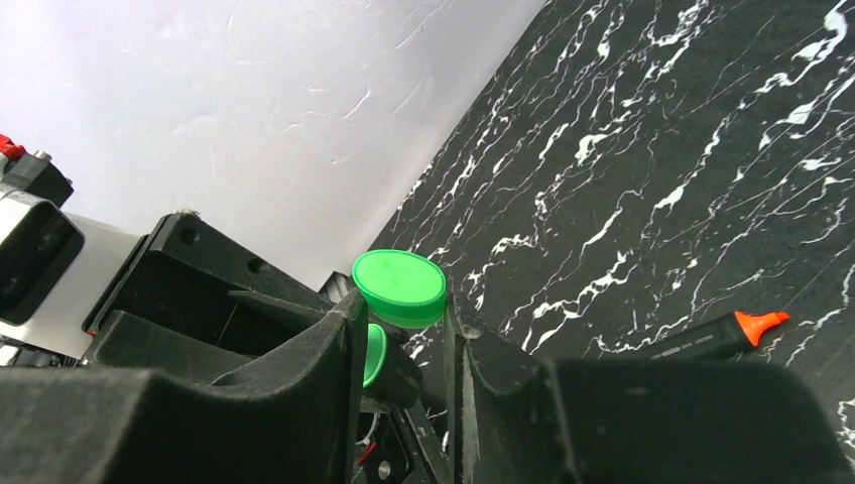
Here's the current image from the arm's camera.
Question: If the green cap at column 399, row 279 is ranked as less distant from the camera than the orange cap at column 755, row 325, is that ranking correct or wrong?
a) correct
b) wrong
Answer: a)

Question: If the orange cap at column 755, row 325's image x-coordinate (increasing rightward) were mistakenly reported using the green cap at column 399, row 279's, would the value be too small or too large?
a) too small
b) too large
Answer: a)

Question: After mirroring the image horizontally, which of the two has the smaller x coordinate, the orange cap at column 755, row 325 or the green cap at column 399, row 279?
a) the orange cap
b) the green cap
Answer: a)

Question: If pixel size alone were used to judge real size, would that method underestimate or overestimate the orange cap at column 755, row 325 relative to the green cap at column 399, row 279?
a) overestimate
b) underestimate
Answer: b)

